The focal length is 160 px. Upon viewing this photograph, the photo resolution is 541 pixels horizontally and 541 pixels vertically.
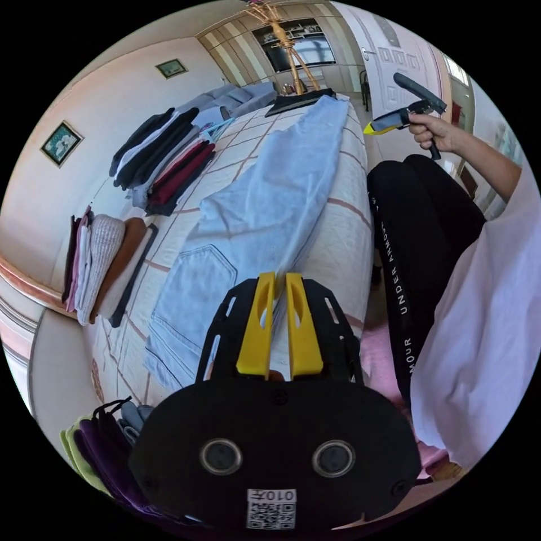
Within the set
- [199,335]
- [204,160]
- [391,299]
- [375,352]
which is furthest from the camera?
[204,160]

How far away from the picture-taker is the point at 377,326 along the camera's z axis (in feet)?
1.299

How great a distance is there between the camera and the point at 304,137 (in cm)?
37.7

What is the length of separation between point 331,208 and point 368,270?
148 millimetres

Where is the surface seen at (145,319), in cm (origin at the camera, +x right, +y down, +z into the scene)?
(-38.8, 13.1, 37.9)

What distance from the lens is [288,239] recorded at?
0.855ft

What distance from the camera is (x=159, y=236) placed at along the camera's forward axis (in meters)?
0.513

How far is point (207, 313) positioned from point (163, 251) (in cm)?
36.4

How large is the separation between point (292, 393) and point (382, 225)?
42.8 cm

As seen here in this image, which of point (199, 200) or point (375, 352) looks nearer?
point (375, 352)

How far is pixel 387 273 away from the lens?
30.5cm

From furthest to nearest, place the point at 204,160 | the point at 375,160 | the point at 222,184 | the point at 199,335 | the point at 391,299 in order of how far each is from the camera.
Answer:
the point at 375,160
the point at 204,160
the point at 222,184
the point at 391,299
the point at 199,335

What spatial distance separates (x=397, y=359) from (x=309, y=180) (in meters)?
0.441

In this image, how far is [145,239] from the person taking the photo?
1.595ft

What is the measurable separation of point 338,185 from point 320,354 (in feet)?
1.197

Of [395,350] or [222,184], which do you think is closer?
[395,350]

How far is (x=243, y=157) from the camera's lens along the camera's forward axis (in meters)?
0.488

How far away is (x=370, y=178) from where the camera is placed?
363 mm

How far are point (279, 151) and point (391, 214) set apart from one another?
336 mm

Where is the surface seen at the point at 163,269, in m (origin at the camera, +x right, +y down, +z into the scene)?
(-0.332, -0.021, 0.417)

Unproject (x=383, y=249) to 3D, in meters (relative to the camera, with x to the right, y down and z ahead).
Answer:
(0.273, -0.065, 0.326)

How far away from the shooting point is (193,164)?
54.1cm

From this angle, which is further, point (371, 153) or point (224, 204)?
point (371, 153)
